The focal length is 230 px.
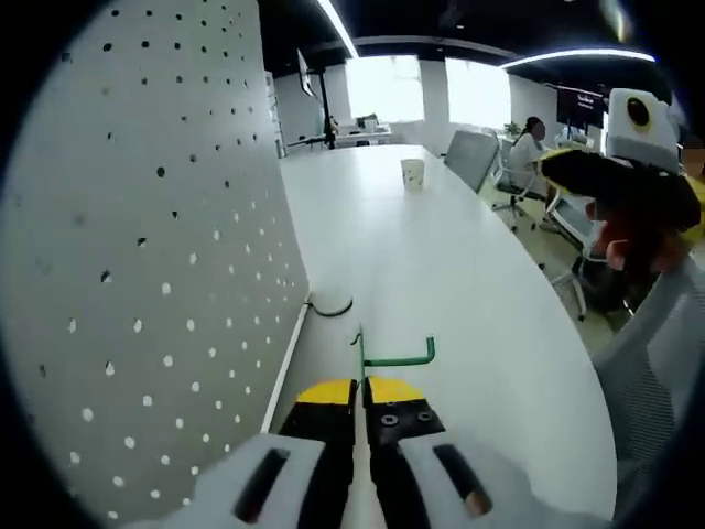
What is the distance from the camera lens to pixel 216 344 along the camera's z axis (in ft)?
0.402

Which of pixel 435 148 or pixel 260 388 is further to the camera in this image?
pixel 435 148

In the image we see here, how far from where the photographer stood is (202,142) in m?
0.102

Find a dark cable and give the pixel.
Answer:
(332, 314)

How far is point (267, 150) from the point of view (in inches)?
7.11

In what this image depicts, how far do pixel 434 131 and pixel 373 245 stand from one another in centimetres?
528.5

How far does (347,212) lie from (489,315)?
0.383 meters

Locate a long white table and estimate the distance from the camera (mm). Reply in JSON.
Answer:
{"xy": [463, 276], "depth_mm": 306}

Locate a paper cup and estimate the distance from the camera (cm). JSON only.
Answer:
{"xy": [413, 173], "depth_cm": 58.8}

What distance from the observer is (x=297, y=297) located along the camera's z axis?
0.264 metres

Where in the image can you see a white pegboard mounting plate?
(143, 276)

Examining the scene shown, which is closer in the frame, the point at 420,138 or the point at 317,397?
the point at 317,397

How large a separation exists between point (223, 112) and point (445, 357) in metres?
0.283

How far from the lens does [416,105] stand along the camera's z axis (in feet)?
13.304

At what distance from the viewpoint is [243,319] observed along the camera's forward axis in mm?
156

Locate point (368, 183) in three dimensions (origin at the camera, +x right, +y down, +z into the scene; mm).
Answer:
(39, -272, 706)

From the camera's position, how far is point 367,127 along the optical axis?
315.4cm

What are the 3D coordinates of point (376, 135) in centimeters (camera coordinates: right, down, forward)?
(27.0, -182.7, 279.4)

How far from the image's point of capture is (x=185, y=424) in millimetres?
80

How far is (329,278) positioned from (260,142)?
0.210m

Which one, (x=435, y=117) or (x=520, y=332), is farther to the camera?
(x=435, y=117)

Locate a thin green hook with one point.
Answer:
[397,362]
